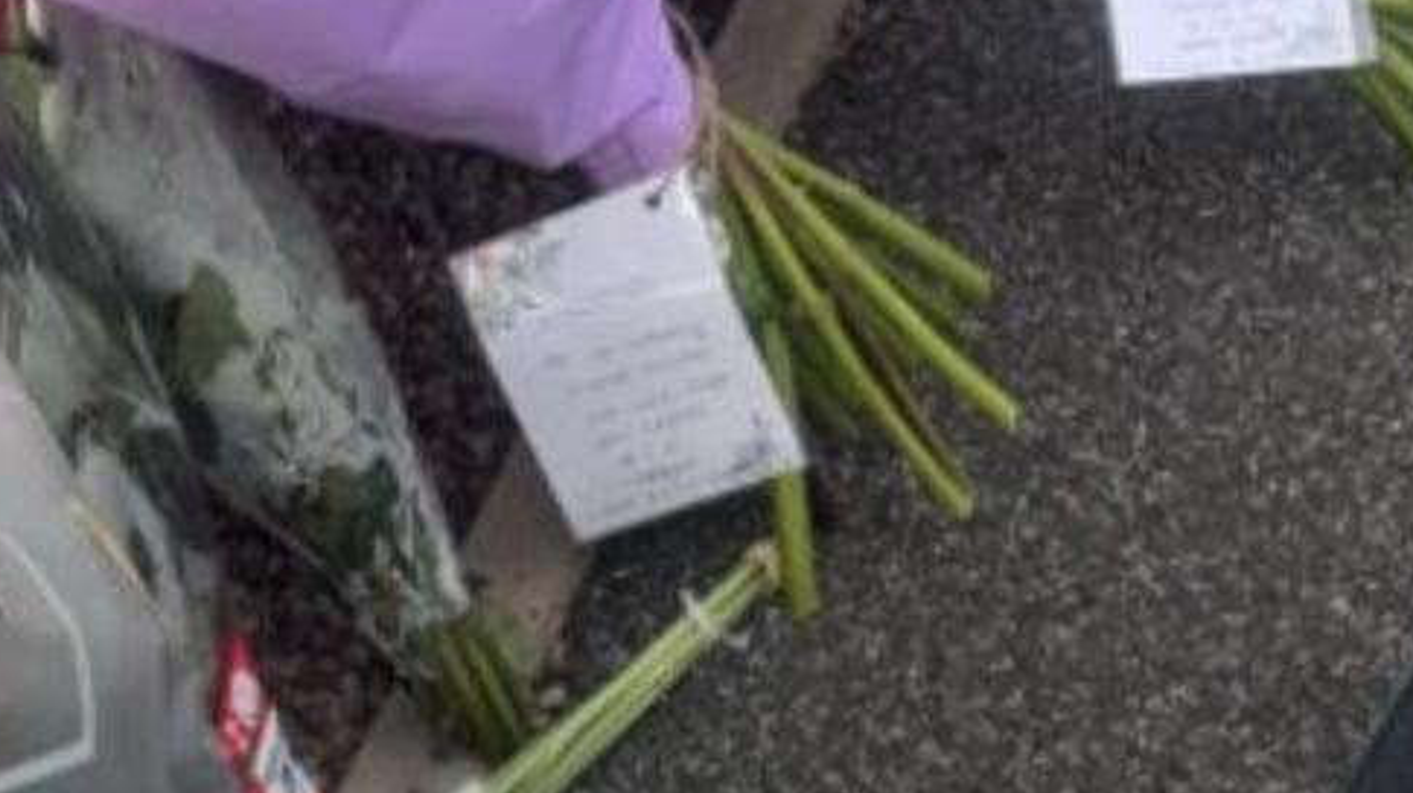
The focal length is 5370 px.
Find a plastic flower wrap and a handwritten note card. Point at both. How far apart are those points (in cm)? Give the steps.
Plastic flower wrap: pixel (275, 354), depth ≈ 180.5 cm
Handwritten note card: pixel (627, 357), depth ≈ 190.7 cm
Offset in the image plane ≈ 12.8 cm
Depth offset = 190.7 - 180.5 = 10.2 cm
Total distance = √(offset in the image plane² + depth offset²) = √(12.8² + 10.2²) = 16.4 cm
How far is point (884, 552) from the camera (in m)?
1.979
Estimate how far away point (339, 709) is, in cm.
197.7
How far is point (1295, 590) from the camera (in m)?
1.970
